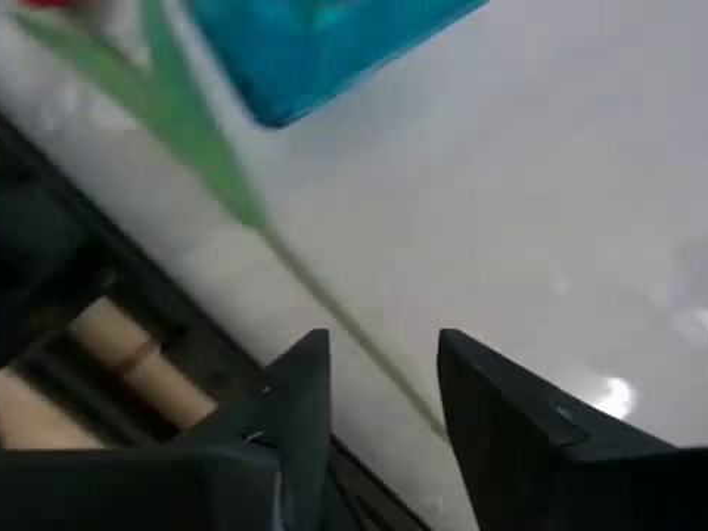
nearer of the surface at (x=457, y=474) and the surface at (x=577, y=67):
surface at (x=577, y=67)
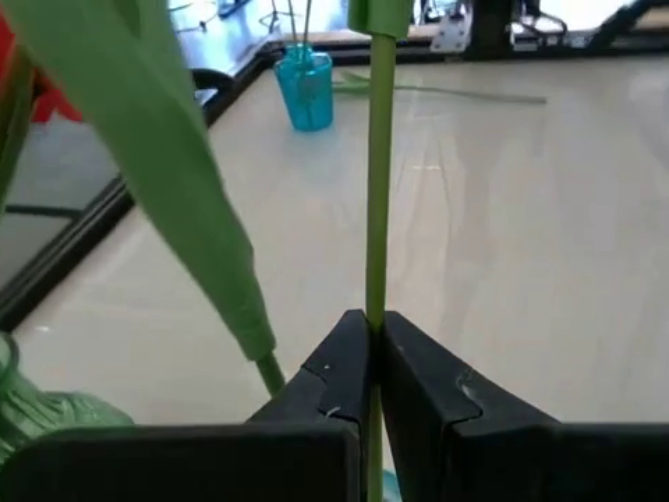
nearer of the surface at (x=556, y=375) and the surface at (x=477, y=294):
surface at (x=556, y=375)
